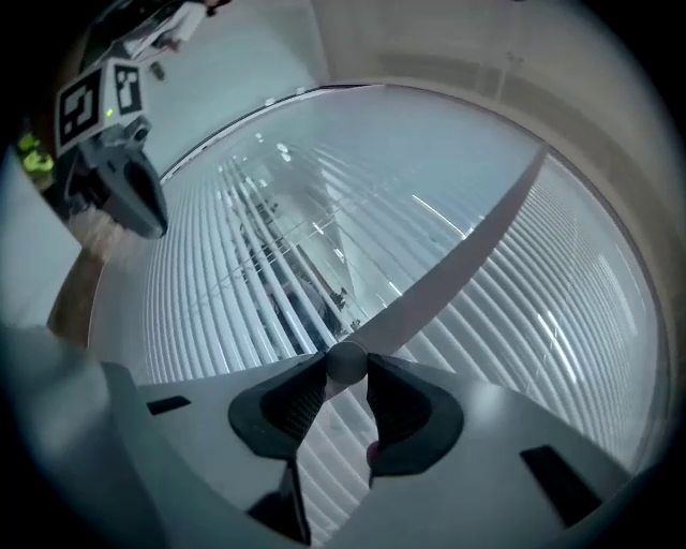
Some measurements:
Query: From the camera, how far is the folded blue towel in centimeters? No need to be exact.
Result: no folded blue towel in view
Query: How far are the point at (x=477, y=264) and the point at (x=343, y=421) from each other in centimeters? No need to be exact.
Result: 18
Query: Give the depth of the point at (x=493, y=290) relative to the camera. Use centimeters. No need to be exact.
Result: 12
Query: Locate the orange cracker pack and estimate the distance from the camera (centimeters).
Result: not found
